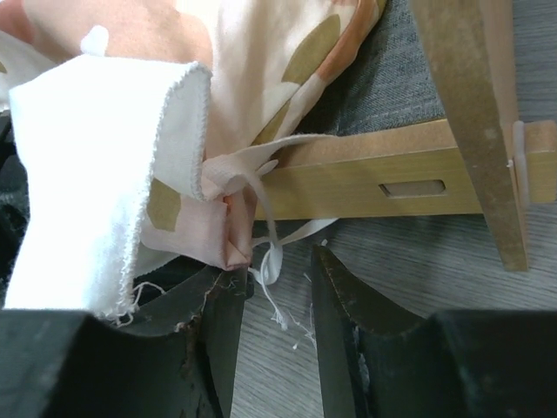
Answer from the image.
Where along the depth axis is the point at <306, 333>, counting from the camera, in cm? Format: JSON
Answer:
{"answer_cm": 21.4}
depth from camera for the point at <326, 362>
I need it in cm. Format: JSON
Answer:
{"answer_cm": 9.2}
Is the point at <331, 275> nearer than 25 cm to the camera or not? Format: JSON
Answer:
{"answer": true}
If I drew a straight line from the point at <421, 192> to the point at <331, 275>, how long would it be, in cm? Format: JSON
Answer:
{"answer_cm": 5.1}
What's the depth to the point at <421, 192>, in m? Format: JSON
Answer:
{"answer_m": 0.133}
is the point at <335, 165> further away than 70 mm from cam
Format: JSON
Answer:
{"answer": true}
